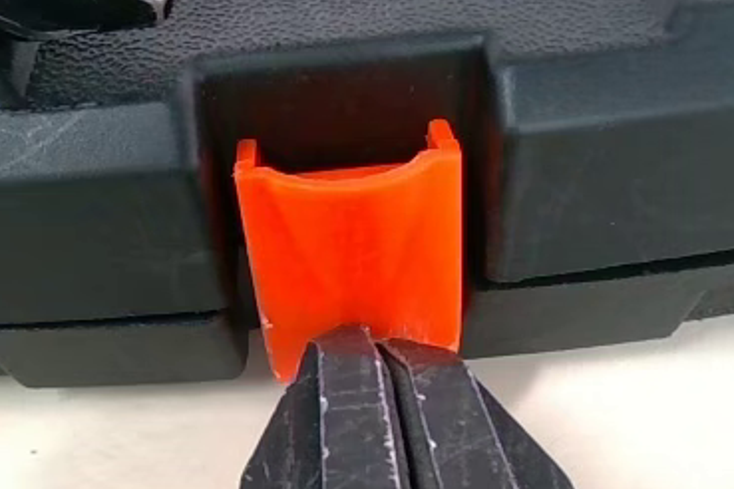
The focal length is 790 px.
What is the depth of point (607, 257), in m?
0.10
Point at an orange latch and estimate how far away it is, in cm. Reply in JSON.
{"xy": [353, 247], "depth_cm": 9.2}
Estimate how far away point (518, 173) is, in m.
0.09
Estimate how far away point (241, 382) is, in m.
0.14
